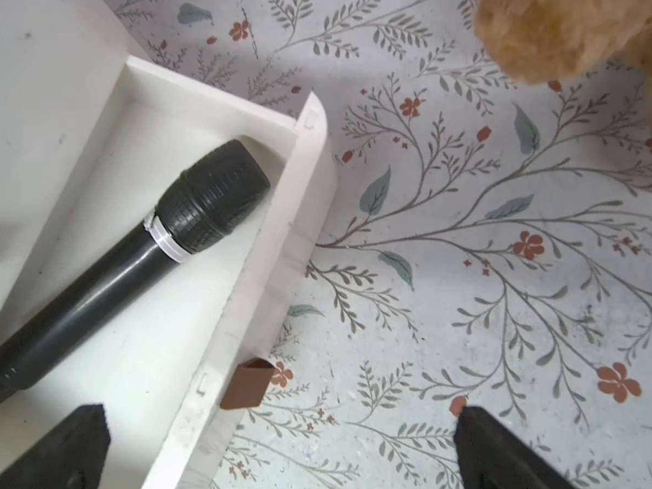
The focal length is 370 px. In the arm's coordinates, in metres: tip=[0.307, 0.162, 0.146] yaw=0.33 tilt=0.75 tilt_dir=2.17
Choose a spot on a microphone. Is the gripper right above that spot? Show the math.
Microphone: pixel (214, 194)
Spot straight below the gripper: (335, 369)
Error right in the picture ≈ -0.061 m
Error up in the picture ≈ 0.092 m
Picture right, in the arm's axes = (cos(yaw), sin(yaw)) = (cos(0.33), sin(0.33)) = (0.946, 0.324)
Picture up, in the arm's axes = (-sin(yaw), cos(yaw)) = (-0.324, 0.946)
Move = error right × picture right + error up × picture up = -0.061 × (0.946, 0.324) + 0.092 × (-0.324, 0.946) = (-0.088, 0.067) m
Target = tip + move = (0.307, 0.162) + (-0.088, 0.067) = (0.219, 0.229) m
Distance to move = √((-0.088)² + 0.067²) = 0.111 m
Lined up (within 0.02 m)? 0.111 ≥ 0.02, so no
